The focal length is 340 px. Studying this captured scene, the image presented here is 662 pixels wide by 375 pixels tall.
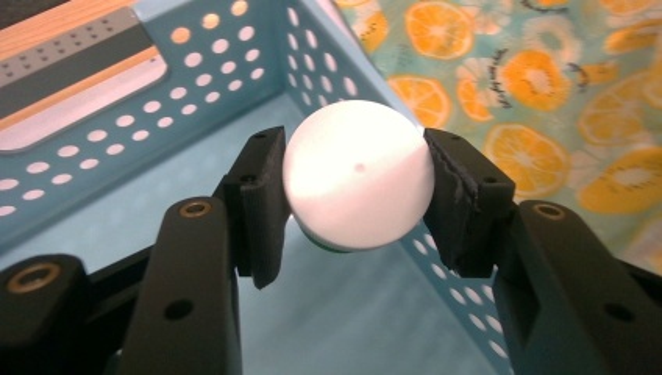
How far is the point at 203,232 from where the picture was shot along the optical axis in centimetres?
6.9

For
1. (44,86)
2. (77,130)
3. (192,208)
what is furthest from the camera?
(77,130)

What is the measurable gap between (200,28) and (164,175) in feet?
0.292

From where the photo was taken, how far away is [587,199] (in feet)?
0.656

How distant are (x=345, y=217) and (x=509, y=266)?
0.125 feet

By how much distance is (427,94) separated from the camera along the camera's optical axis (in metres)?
0.222

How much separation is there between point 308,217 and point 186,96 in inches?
5.41

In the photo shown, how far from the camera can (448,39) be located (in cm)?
24.2

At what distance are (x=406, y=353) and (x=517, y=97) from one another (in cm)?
18.0

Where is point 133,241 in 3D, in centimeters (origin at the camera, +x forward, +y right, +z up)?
(18.9, -11.1, -3.0)

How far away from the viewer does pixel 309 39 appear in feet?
0.517

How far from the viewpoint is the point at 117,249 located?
0.187 m

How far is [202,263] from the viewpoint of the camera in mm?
61

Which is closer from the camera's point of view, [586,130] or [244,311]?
[244,311]

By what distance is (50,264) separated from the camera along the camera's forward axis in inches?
2.40

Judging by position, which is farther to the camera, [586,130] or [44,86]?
[586,130]

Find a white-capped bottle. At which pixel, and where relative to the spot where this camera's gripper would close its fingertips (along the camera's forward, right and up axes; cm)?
[358,177], offset (-2.6, 0.2, -0.2)

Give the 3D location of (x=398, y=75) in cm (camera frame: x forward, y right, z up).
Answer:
(22.7, 4.5, 7.5)
